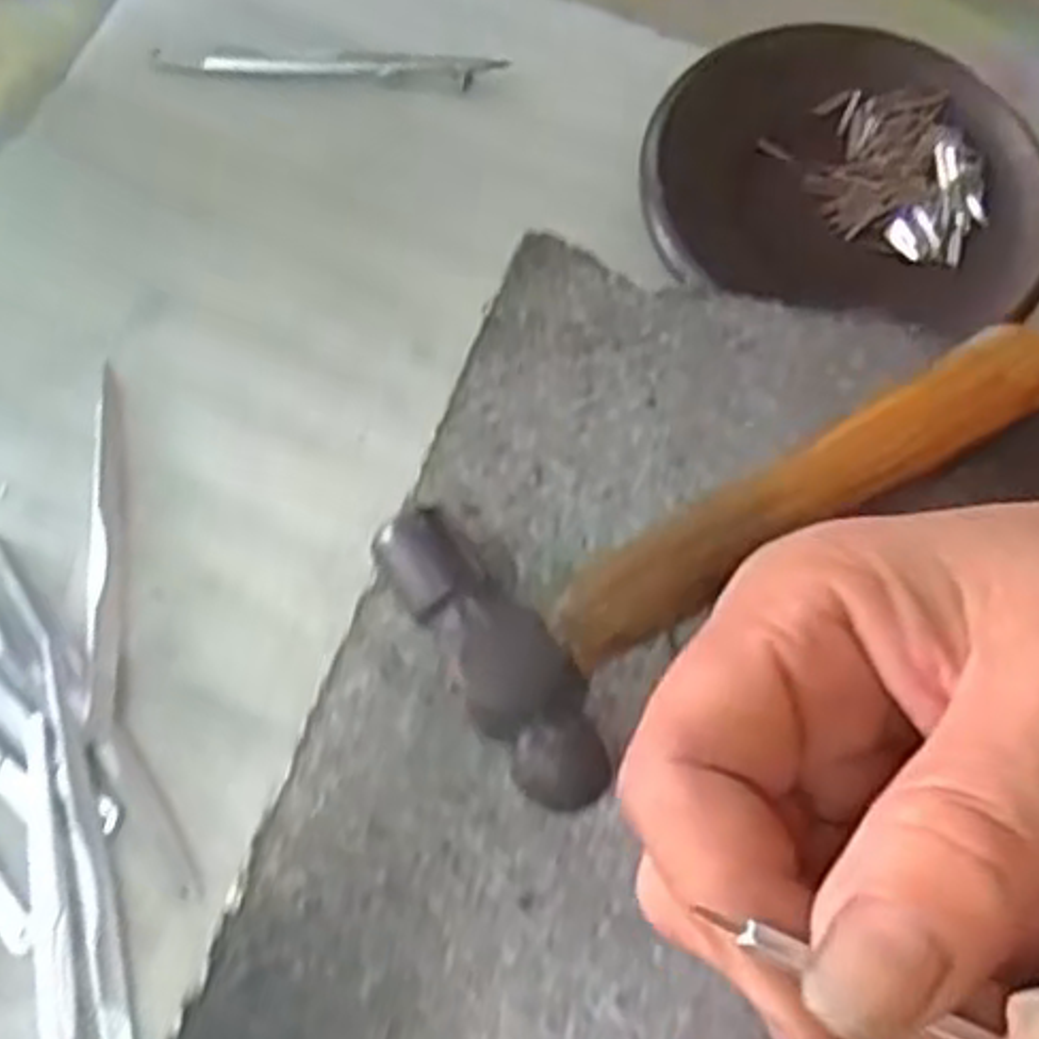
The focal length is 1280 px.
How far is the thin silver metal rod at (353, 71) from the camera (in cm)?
39.2
